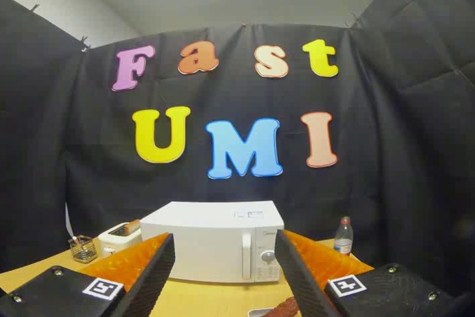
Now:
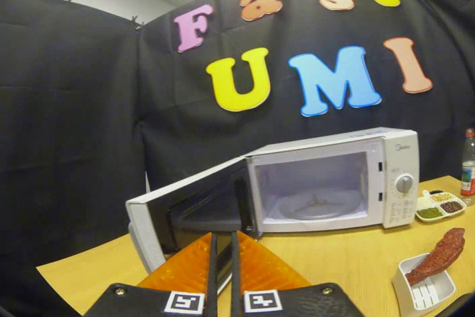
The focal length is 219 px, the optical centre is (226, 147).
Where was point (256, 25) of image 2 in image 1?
[188, 80]
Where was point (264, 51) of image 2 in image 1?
[187, 110]
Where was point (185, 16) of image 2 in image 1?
[128, 53]
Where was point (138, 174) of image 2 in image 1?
[58, 202]
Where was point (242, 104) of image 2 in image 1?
[157, 157]
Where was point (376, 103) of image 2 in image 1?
[277, 174]
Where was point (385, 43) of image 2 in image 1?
[303, 117]
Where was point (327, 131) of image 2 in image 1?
[226, 195]
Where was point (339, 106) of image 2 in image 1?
[242, 173]
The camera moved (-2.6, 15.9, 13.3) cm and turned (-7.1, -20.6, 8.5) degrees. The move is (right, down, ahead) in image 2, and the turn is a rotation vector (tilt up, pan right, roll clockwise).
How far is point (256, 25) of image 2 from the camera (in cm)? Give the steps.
Same point in image 1: (188, 80)
Lens distortion: too large to triangulate
Depth ≈ 92.7 cm
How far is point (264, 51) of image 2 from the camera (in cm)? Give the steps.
Same point in image 1: (187, 110)
Lens distortion: too large to triangulate
Depth ≈ 90.8 cm
